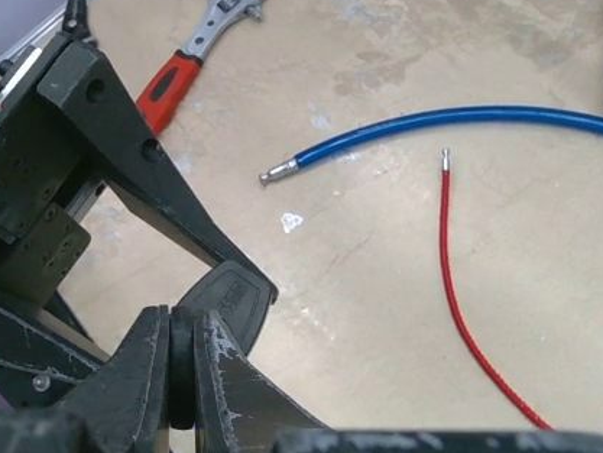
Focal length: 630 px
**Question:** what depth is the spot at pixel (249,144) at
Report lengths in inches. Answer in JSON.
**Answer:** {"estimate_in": 21.0}

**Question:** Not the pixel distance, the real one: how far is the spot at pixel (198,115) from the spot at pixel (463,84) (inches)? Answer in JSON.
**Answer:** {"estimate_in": 8.7}

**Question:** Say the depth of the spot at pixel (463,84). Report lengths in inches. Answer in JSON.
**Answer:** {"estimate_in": 20.8}

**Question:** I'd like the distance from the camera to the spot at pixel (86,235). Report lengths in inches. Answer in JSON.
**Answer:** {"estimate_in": 10.0}

